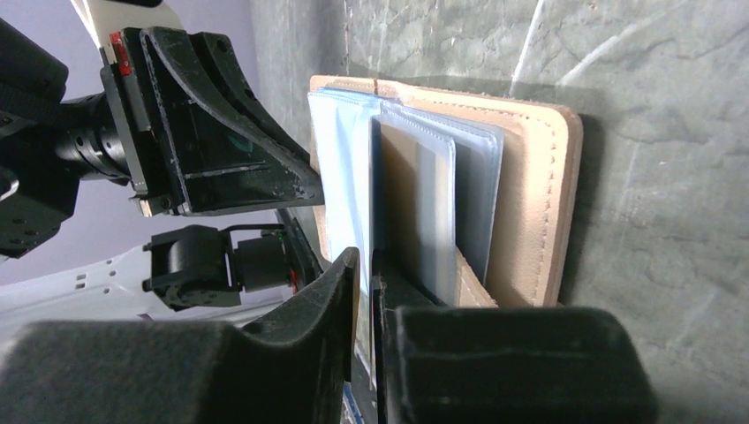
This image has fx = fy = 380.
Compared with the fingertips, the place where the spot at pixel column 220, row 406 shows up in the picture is lower.
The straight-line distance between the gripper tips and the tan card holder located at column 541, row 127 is 91mm.
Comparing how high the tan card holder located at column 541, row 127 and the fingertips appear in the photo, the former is higher.
